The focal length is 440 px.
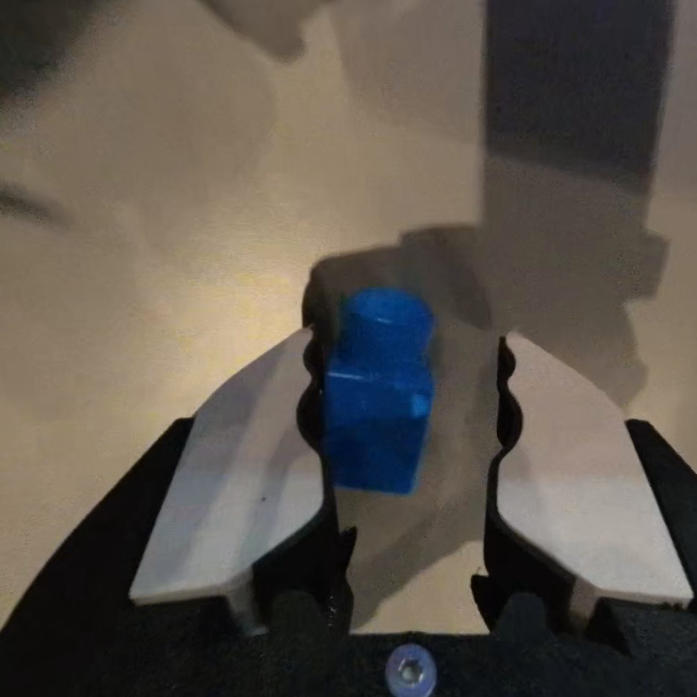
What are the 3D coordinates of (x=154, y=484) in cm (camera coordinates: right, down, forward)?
(-3.2, 2.4, 8.0)

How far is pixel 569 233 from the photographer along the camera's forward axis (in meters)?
0.132

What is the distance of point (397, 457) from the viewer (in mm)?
129

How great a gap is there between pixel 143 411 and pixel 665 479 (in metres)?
0.162

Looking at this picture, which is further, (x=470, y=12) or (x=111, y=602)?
(x=470, y=12)

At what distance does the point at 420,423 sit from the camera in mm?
124

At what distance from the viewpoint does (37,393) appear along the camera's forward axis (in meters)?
0.171

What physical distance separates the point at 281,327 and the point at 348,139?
62mm

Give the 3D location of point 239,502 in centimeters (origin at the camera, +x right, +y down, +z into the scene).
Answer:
(-1.7, 2.6, 7.5)

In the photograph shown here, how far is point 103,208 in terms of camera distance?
0.147 m

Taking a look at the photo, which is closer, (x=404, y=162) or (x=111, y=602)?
(x=111, y=602)

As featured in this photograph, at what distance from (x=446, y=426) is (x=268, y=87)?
12.1 cm

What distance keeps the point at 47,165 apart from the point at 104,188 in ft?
0.051

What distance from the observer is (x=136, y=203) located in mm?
145

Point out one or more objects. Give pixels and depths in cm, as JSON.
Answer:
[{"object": "single blue block", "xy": [378, 404], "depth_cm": 12.4}]

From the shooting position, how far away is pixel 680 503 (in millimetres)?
64

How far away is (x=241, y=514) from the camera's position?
73mm
